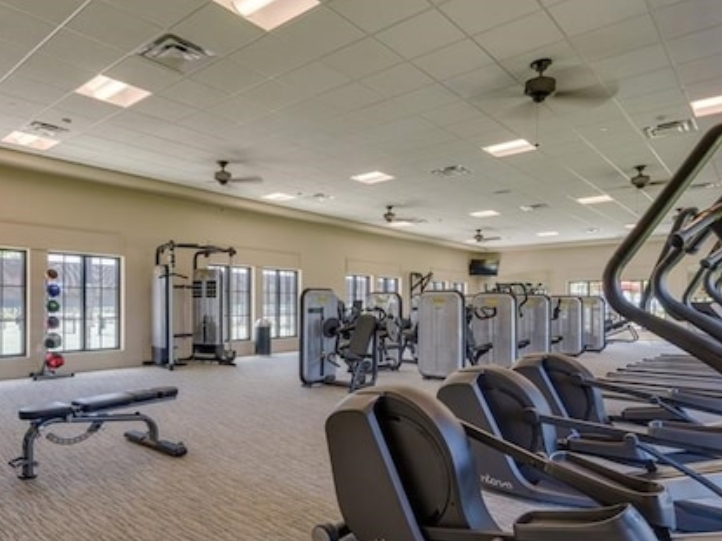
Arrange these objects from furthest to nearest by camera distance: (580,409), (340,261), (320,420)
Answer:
(340,261) → (320,420) → (580,409)

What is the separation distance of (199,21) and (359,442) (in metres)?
3.59

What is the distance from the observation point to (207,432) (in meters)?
4.44

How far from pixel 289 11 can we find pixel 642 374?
6079 mm

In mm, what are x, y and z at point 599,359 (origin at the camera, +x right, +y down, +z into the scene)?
(4672, 1799, 10637)

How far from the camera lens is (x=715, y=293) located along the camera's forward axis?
2211mm

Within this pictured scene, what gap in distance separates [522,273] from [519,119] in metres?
14.2

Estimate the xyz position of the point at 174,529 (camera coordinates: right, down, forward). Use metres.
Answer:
(-0.96, 1.34, 2.47)

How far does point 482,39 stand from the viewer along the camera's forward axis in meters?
4.59

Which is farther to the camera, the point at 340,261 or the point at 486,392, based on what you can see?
the point at 340,261

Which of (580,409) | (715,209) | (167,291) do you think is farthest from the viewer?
(167,291)

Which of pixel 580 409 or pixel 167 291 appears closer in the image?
pixel 580 409

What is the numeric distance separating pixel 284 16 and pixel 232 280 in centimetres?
764

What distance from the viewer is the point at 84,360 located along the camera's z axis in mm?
8191

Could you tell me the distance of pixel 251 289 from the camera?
1138cm

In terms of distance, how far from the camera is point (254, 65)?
4.90m

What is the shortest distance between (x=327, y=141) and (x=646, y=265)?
13.1 meters

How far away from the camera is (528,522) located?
76.7 inches

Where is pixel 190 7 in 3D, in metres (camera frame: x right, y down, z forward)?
(-1.32, -1.99, 3.91)

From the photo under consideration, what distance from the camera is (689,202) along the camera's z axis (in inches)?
473

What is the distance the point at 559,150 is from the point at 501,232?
8032mm

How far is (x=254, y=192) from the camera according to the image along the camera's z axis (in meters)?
10.2

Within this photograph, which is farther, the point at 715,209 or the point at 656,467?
the point at 656,467
